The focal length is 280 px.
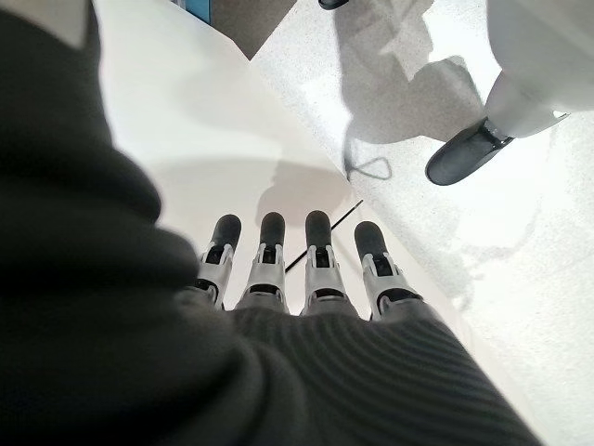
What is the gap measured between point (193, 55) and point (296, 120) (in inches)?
8.25

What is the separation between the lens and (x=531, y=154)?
0.439 m

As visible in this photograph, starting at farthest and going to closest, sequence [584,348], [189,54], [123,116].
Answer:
[584,348]
[189,54]
[123,116]

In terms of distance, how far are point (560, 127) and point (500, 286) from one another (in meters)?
0.273

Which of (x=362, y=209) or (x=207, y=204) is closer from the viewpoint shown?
(x=207, y=204)

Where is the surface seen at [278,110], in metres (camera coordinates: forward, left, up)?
(0.455, -0.007, 0.190)

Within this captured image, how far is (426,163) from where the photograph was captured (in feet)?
1.664

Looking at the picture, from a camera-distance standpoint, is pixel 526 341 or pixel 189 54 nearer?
pixel 189 54

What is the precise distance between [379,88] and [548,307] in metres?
0.484

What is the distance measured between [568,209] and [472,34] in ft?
1.052

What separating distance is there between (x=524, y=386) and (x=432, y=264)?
0.274 metres

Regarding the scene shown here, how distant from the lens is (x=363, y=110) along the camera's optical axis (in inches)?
21.16

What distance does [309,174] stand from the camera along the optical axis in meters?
0.370

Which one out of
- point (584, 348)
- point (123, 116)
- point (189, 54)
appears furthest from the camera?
point (584, 348)

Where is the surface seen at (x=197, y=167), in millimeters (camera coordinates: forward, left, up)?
(202, 57, 42)

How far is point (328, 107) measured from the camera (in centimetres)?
56.4

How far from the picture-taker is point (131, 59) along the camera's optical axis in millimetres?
227

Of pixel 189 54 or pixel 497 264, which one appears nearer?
pixel 189 54

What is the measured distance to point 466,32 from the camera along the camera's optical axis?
0.448 metres

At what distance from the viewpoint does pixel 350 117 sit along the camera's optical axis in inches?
21.63

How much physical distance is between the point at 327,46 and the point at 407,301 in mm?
597

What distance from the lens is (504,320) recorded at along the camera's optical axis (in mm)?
495

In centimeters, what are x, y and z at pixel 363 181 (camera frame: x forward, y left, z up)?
(56.1, -18.0, 8.9)
